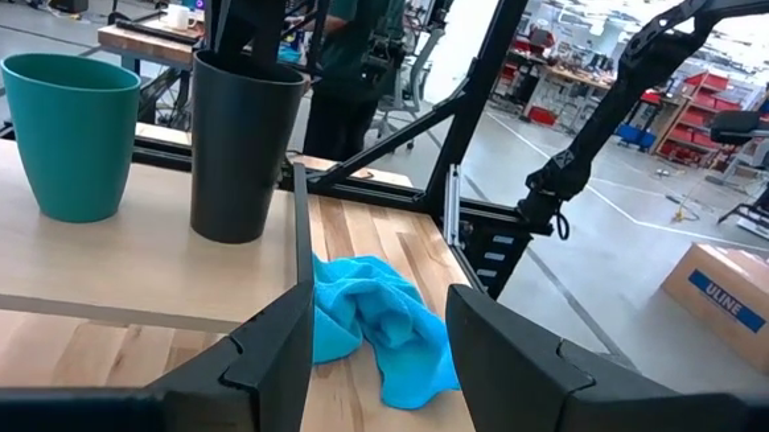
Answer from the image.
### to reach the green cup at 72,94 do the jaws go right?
No

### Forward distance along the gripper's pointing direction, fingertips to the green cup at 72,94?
16.6 centimeters

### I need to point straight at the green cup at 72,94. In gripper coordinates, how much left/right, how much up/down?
17.5 centimeters left, then 4.6 centimeters up

